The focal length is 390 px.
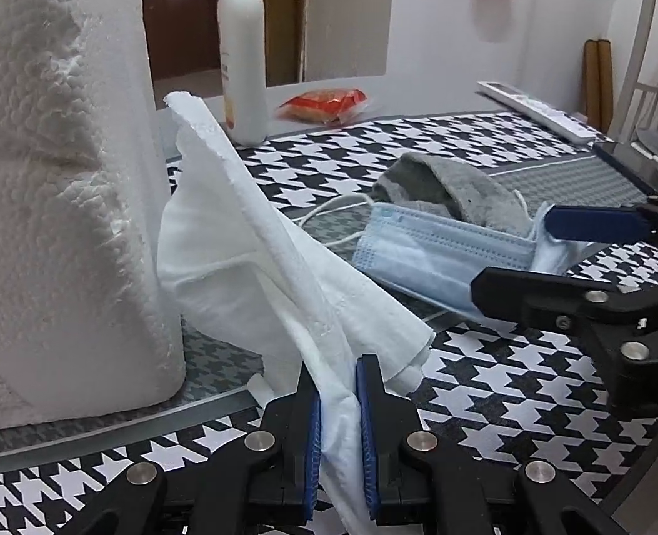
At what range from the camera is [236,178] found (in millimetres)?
103

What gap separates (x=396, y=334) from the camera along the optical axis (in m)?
0.130

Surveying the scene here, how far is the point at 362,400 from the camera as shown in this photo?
9.7 cm

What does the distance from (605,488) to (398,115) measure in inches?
15.27

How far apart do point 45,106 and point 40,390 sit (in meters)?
0.113

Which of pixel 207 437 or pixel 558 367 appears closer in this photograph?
pixel 207 437

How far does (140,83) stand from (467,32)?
1.571 meters

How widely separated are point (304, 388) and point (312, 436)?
18 millimetres

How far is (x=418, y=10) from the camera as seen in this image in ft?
3.810

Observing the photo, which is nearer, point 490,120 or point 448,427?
point 448,427

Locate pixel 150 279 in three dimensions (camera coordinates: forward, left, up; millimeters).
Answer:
(125, 62, -4)

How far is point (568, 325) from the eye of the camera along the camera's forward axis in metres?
0.099

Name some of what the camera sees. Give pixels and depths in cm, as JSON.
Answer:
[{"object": "white tissue", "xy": [267, 263], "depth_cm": 10.9}]

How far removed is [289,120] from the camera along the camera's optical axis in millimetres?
372

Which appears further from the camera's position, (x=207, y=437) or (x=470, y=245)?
(x=470, y=245)

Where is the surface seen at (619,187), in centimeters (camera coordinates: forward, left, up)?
(31.4, -30.5, 8.5)

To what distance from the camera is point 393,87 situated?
1.543 feet

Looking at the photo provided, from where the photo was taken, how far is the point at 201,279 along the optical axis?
0.390 ft
